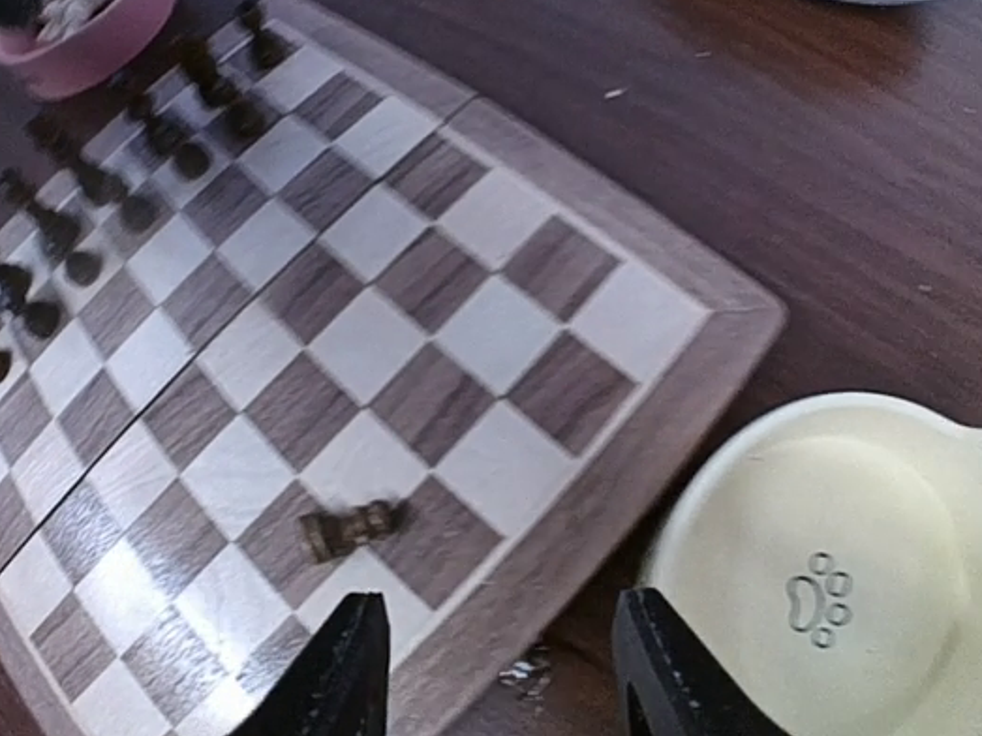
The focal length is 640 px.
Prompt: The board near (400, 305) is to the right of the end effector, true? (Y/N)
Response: N

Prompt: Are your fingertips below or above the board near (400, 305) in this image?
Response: below

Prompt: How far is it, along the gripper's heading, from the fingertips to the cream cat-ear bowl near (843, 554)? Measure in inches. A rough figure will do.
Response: 2 inches

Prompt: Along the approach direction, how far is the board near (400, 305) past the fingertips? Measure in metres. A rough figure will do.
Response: 0.12 metres

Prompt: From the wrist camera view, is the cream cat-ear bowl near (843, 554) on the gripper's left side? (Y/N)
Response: N

